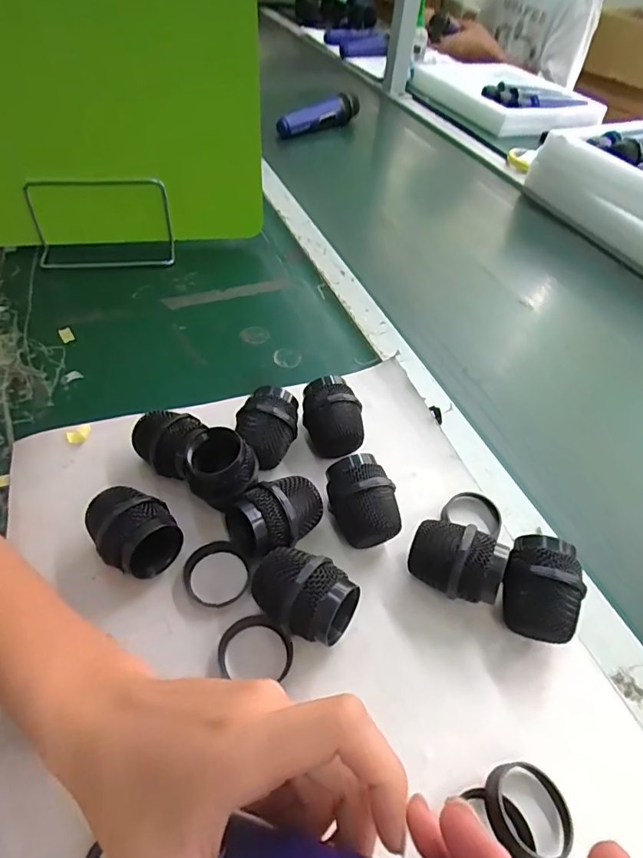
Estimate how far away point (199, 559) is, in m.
0.321
